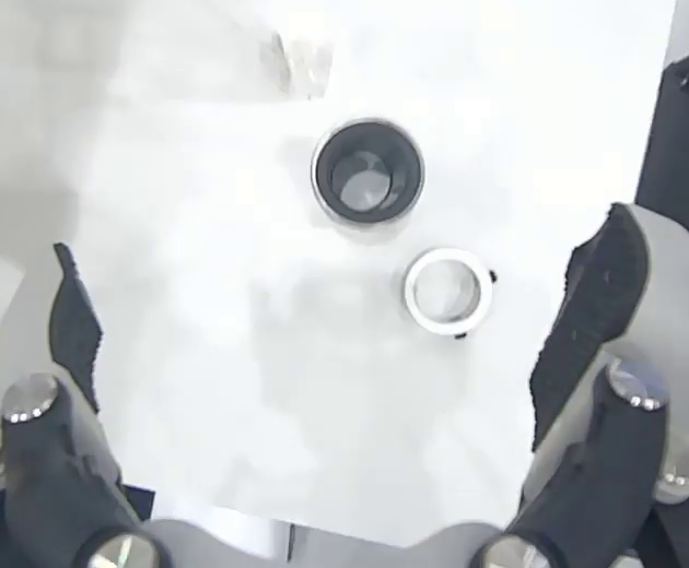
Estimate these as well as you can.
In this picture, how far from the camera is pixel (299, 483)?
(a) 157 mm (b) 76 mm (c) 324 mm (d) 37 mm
c
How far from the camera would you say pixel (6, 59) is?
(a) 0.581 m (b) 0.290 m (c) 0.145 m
b
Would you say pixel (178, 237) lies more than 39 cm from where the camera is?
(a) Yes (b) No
b
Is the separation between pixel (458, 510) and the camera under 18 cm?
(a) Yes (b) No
b
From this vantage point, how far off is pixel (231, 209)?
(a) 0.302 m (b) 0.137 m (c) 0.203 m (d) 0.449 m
a
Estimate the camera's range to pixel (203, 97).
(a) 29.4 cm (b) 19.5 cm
a
